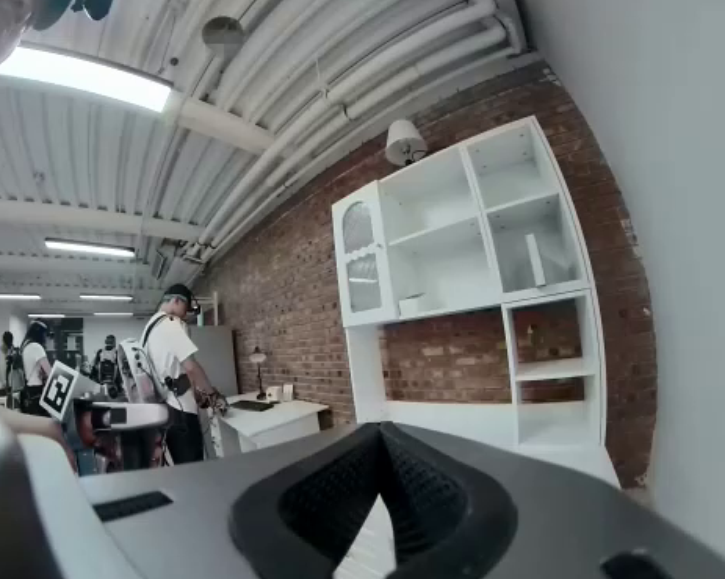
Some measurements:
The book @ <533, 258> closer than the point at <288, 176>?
yep
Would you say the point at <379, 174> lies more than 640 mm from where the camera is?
yep
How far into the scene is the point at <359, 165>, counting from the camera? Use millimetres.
about 1633 mm
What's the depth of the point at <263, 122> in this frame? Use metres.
about 1.691 m
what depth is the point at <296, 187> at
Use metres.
about 2.059 m
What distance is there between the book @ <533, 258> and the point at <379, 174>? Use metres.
about 1.183 m
